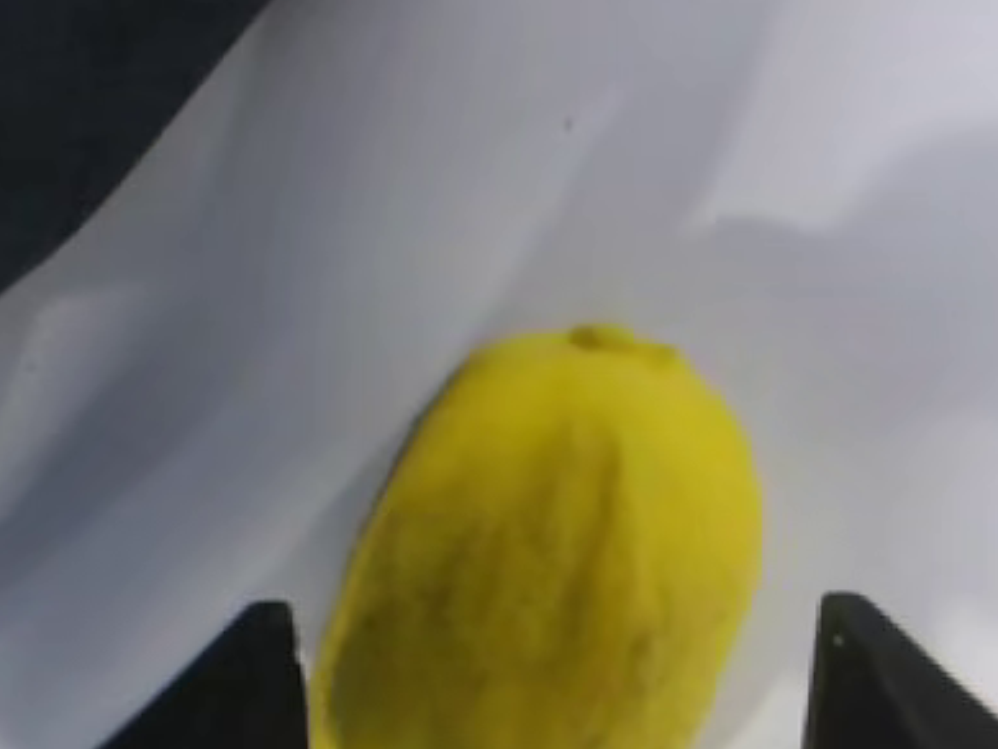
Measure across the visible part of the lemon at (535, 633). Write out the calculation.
True size ≈ 4.1 cm
Edges: (355, 552), (708, 710)
Size in pixels = sqrt((708 - 355)^2 + (710 - 552)^2) = 387 px
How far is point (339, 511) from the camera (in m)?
0.175
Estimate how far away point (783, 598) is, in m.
0.157
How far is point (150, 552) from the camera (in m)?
0.181
